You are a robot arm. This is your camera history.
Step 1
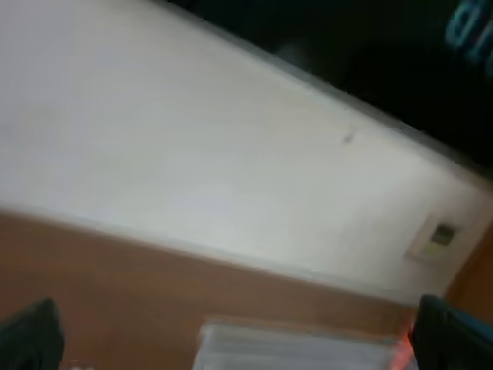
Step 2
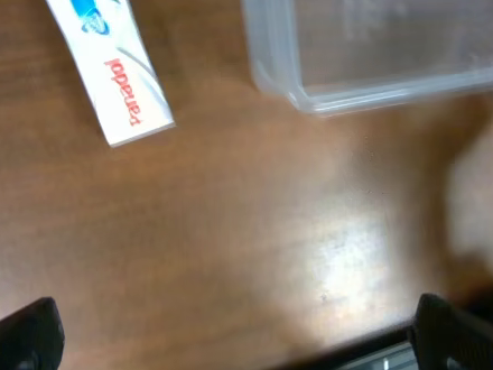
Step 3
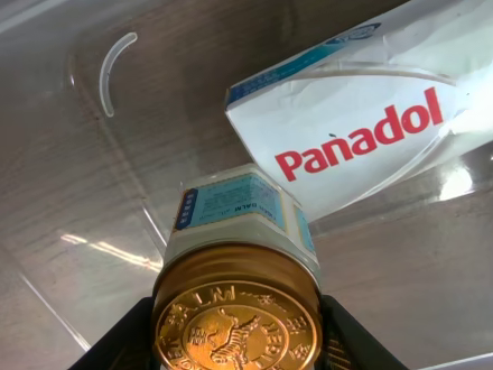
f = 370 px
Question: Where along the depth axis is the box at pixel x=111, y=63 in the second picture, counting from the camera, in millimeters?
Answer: roughly 246 mm

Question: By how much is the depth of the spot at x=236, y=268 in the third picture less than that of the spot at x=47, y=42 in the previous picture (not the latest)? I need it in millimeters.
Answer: 183 mm

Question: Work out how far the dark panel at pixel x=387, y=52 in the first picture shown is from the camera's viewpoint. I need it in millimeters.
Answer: roughly 711 mm

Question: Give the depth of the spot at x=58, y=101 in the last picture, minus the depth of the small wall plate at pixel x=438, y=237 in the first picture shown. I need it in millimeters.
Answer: -853 mm

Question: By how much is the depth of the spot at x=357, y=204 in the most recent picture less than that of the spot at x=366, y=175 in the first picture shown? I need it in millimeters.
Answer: 653 mm

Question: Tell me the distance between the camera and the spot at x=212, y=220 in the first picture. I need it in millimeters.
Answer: roughly 716 mm

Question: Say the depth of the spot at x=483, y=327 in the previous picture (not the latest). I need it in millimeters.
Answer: roughly 73 mm

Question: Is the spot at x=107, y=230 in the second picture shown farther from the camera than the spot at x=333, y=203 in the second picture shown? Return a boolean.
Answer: false

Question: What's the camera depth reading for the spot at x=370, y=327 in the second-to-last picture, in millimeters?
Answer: roughly 408 mm

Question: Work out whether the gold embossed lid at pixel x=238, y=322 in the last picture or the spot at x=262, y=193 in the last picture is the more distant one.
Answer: the spot at x=262, y=193 in the last picture

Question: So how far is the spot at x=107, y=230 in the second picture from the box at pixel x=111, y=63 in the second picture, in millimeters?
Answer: roughly 136 mm

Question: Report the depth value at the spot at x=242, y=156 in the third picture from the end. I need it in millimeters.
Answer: roughly 682 mm

